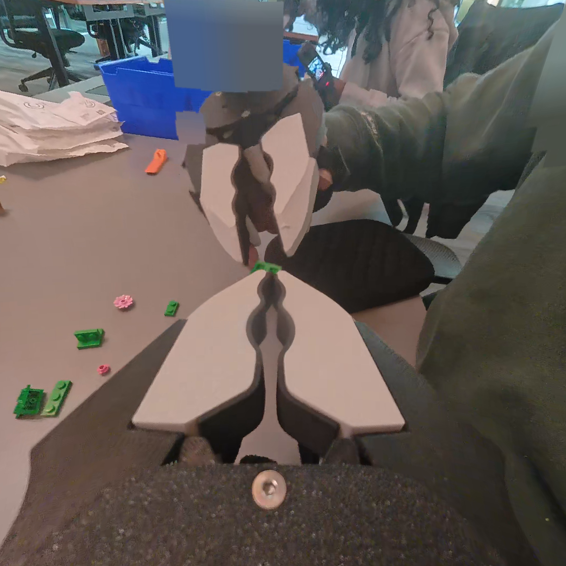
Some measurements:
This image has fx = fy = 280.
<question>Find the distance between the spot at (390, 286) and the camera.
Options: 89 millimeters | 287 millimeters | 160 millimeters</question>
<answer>287 millimeters</answer>
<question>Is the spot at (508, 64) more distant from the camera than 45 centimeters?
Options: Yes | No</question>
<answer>No</answer>
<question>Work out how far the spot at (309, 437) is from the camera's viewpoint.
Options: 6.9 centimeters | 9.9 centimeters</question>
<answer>6.9 centimeters</answer>
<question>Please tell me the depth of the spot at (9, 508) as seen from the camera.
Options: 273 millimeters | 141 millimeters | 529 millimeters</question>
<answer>141 millimeters</answer>
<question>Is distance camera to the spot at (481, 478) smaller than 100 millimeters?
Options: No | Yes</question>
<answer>Yes</answer>
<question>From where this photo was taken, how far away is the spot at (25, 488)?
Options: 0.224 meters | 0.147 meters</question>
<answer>0.147 meters</answer>
